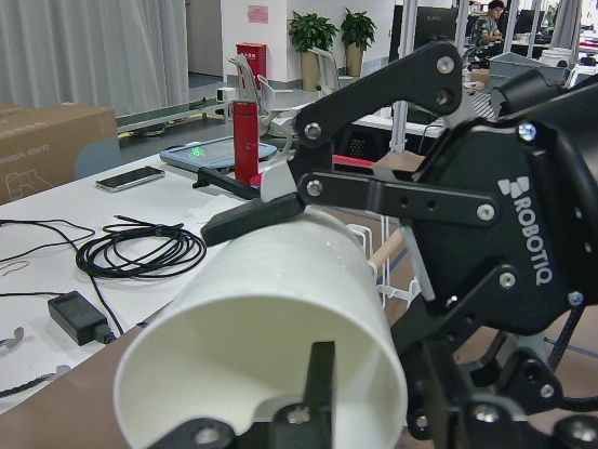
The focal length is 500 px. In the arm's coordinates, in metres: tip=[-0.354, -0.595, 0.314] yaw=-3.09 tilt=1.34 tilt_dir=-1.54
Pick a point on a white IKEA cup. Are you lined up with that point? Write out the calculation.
White IKEA cup: pixel (224, 356)
Going straight down, the gripper lands at: (385, 392)
Error right in the picture ≈ -0.060 m
Error up in the picture ≈ 0.032 m
Picture right, in the arm's axes = (cos(yaw), sin(yaw)) = (cos(-3.09), sin(-3.09)) = (-0.999, -0.052)
Picture up, in the arm's axes = (-sin(yaw), cos(yaw)) = (0.052, -0.999)
Move = error right × picture right + error up × picture up = -0.060 × (-0.999, -0.052) + 0.032 × (0.052, -0.999) = (0.062, -0.029) m
New position = tip + move = (-0.354, -0.595) + (0.062, -0.029) = (-0.292, -0.624) m
Distance to move = √(0.062² + (-0.029)²) = 0.068 m
Lined up (within 0.02 m)? 0.068 ≥ 0.02, so no
